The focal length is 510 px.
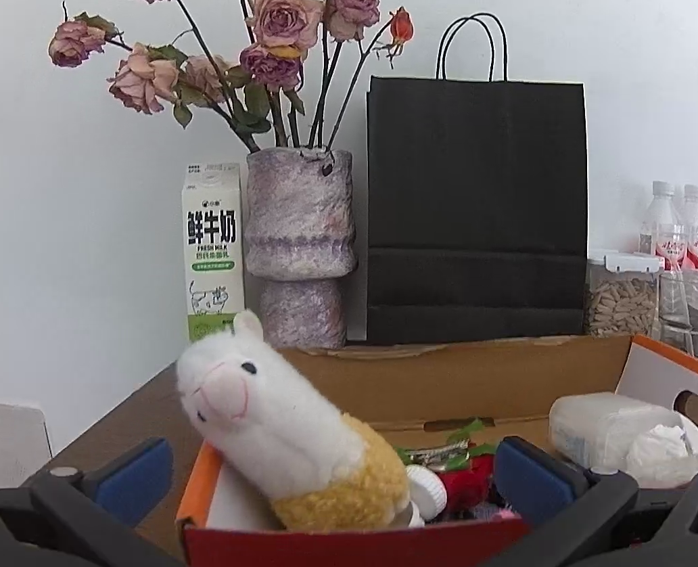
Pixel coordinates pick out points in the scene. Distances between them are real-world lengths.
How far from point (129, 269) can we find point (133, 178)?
5.41 inches

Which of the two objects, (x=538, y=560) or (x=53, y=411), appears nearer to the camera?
(x=538, y=560)

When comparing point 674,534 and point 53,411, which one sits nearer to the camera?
point 674,534

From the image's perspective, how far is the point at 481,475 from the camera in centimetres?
24.3

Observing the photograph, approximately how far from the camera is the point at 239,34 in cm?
64.8

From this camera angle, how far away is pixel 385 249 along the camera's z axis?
0.563m

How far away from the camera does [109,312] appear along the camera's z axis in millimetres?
723

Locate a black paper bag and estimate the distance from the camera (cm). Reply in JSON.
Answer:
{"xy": [478, 216], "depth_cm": 55.2}

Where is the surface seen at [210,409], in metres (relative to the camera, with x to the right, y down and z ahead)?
(-0.052, 0.047, 0.182)

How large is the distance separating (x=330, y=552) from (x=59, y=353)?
0.763 meters

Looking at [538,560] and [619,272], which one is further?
[619,272]

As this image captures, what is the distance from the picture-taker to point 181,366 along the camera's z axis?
0.203 metres

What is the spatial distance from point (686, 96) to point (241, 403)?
76.7cm

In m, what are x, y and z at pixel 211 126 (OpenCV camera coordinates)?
(-0.192, -0.224, 0.673)

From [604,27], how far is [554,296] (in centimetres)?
41.6

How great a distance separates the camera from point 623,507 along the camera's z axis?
7.7 centimetres

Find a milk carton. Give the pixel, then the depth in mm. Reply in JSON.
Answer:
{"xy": [214, 256], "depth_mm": 596}

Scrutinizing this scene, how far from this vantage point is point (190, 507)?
158 mm

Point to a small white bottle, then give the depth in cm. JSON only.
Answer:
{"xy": [424, 493], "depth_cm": 22.8}

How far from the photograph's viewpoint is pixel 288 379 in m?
0.205
